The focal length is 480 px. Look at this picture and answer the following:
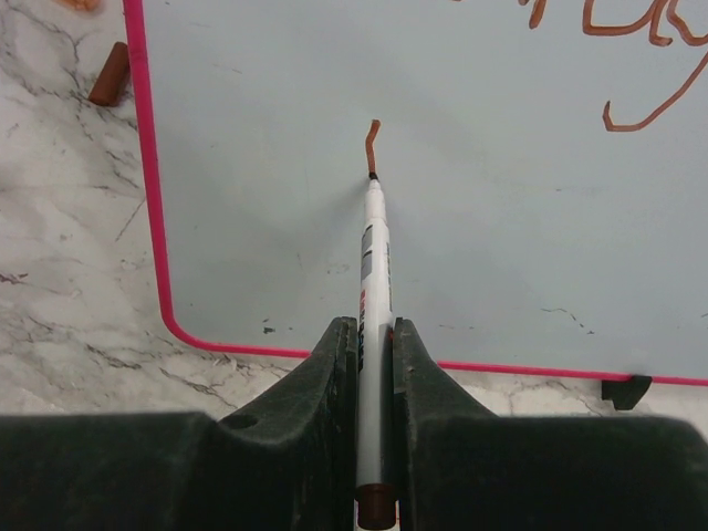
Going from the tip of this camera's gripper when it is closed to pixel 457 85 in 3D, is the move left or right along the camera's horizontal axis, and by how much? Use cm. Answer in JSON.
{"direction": "right", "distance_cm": 3.1}

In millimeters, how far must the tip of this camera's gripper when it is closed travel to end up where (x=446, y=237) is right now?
89

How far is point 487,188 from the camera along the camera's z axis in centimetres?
20.6

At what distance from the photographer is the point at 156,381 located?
0.907 feet

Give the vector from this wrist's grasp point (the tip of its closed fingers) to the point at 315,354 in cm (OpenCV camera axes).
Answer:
(-1.6, 0.0, -3.9)

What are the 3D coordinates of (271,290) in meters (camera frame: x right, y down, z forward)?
(-0.040, 0.012, 0.243)

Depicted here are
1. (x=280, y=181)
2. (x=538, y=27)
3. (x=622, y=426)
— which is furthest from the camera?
(x=280, y=181)

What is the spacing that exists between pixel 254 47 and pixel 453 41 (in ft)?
0.23

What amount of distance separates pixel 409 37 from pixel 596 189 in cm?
10.8

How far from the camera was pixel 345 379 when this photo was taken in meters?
0.10

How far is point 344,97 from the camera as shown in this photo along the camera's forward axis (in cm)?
18.2

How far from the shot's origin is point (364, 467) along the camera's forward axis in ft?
0.32

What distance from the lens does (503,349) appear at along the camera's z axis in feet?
0.90

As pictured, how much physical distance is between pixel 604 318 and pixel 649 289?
29 millimetres

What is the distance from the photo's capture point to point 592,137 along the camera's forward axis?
0.19 metres

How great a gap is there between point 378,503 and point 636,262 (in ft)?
0.67

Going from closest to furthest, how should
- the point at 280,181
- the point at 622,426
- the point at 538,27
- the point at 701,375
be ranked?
the point at 622,426
the point at 538,27
the point at 280,181
the point at 701,375

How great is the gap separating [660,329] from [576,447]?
0.29 m

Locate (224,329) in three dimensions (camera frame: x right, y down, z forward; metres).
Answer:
(-0.068, 0.034, 0.259)

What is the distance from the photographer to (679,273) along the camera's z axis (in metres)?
0.24

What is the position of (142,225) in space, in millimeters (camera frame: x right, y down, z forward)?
(-124, -24, 294)

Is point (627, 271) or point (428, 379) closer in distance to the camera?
point (428, 379)

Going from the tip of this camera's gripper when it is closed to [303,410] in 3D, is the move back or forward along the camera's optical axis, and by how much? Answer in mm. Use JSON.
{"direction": "back", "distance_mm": 71}

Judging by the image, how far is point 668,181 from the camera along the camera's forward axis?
203 mm

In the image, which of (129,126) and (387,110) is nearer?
(387,110)

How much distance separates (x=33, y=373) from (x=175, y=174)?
151mm

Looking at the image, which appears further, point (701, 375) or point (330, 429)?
point (701, 375)
